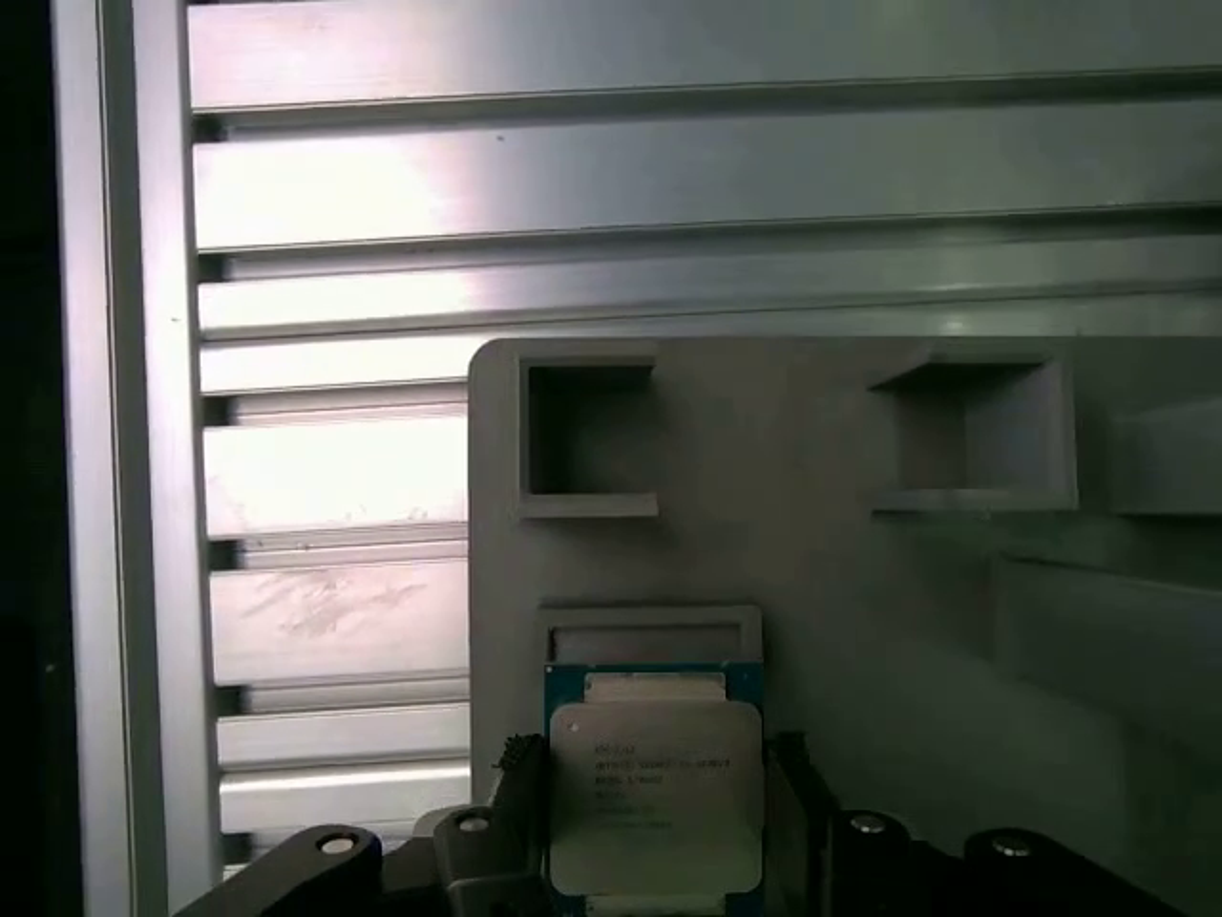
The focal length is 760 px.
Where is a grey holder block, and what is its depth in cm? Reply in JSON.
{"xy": [982, 419], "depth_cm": 19.6}
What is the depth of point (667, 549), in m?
0.203
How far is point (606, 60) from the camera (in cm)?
21.4
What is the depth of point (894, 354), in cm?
20.7
